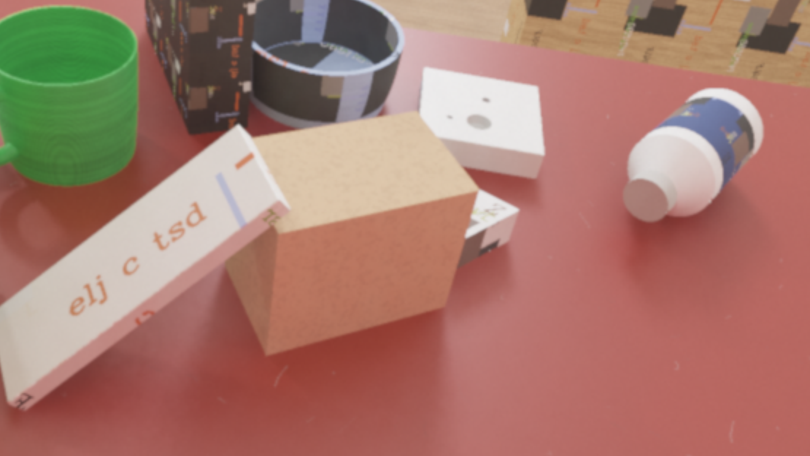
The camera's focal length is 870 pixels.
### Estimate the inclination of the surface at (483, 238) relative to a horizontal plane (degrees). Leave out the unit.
90

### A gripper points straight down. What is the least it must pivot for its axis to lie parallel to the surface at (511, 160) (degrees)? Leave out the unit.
0

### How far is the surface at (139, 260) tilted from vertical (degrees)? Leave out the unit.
53

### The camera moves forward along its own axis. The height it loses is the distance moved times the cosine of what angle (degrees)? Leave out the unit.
48

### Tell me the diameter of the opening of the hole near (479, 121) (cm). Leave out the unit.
1.8

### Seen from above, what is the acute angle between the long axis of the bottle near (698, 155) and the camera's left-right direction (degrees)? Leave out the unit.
51

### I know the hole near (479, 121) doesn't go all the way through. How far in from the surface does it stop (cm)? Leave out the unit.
0.8

